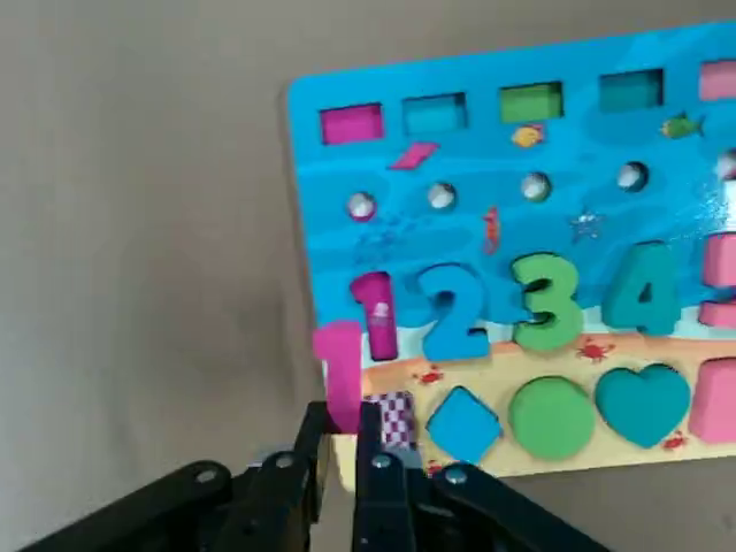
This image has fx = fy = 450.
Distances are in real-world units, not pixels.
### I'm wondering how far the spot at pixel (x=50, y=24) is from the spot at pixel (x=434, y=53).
150 millimetres.

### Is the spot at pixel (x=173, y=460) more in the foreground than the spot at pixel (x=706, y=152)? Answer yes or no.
No.

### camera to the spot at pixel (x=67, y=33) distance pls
173 millimetres.

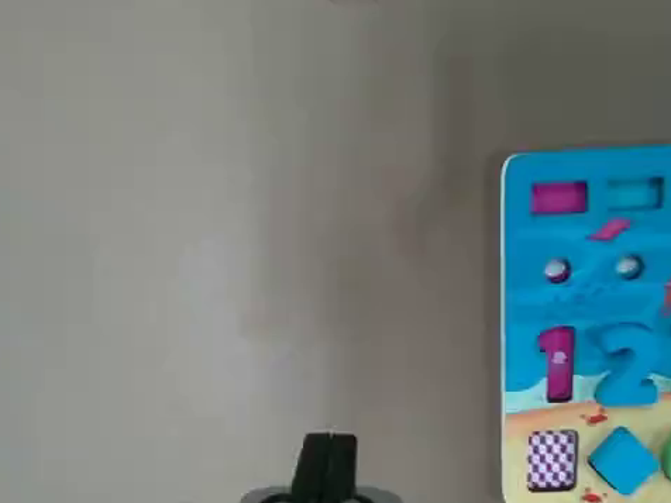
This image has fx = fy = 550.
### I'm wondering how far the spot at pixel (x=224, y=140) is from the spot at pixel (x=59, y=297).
113 millimetres.

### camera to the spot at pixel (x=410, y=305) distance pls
255 millimetres.

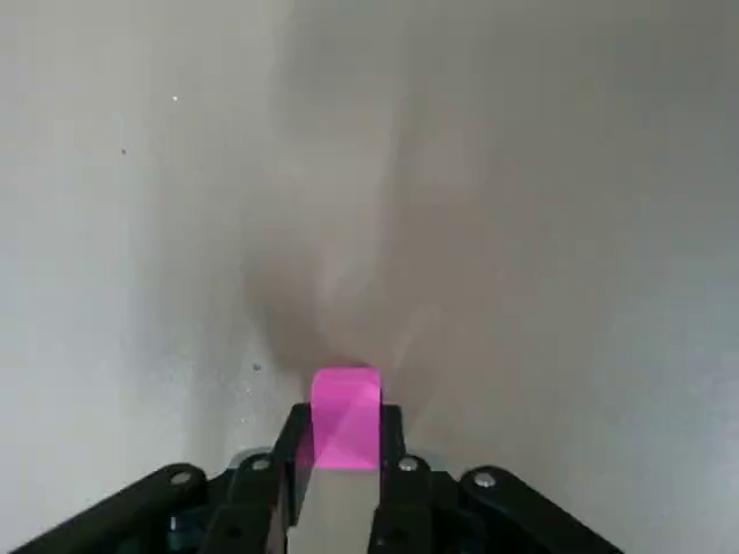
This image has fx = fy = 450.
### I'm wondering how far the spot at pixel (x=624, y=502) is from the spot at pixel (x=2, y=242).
247 millimetres.

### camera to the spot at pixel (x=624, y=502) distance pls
172 millimetres.

